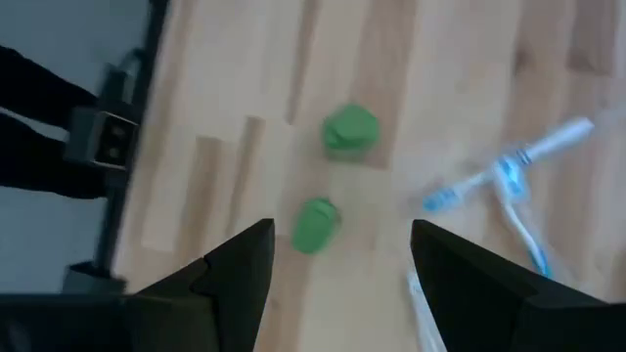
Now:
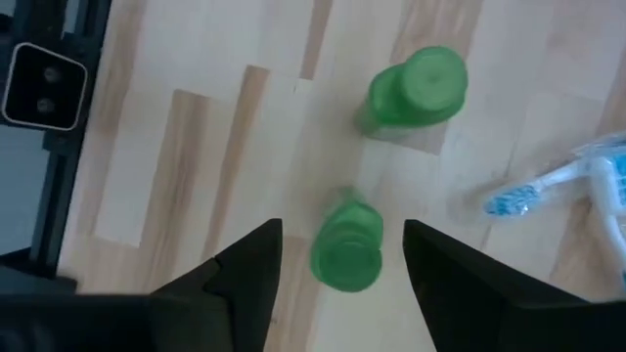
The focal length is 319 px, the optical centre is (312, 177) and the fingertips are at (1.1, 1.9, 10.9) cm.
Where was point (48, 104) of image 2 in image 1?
[115, 151]
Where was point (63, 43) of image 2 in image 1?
[123, 110]
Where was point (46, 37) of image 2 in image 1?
[115, 107]
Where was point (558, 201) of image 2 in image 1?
[475, 198]
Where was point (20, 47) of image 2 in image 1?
[100, 114]
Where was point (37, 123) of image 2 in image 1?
[109, 164]
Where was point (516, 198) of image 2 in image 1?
[446, 197]
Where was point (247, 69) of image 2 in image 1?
[248, 120]
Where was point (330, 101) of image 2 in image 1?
[306, 136]
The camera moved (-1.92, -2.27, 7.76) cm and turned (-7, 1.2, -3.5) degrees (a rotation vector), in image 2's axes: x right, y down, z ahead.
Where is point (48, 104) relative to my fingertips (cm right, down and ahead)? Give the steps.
In image 1: (115, 151)
Lens distortion: small
Corrected for the turn = (115, 151) rotated by (7, -1.2, 3.5) degrees = (105, 98)
Parallax in x = 105 - 48 = 57 px
Pixels from centre = 105 - 312 = -207 px
Depth = (focal length × move right - pixels from centre × move ahead) / parallax = (319 × (-1.92) - (-207) × 7.76) / 57 = (-612.48 - (-1606.32)) / 57 = 993.84 / 57 = 17.4 cm
Right of the camera ≈ -14.6 cm
Down from the camera ≈ -4.1 cm
Offset = (right, down, depth) - fingertips = (-14.6, -4.1, 17.4) - (1.1, 1.9, 10.9) = (-15.7, -6.0, 6.5) cm
Would closing now pinch that exact spot? no
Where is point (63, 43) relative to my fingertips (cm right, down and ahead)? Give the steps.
In image 1: (123, 110)
Lens distortion: small
Corrected for the turn = (123, 110) rotated by (7, -1.2, 3.5) degrees = (113, 54)
Parallax in x = 113 - 63 = 50 px
Pixels from centre = 113 - 312 = -199 px
Depth = (focal length × move right - pixels from centre × move ahead) / parallax = (319 × (-1.92) - (-199) × 7.76) / 50 = (-612.48 - (-1544.24)) / 50 = 931.76 / 50 = 18.6 cm
Right of the camera ≈ -14.8 cm
Down from the camera ≈ -7.9 cm
Offset = (right, down, depth) - fingertips = (-14.8, -7.9, 18.6) - (1.1, 1.9, 10.9) = (-15.9, -9.8, 7.7) cm
Would closing now pinch that exact spot? no
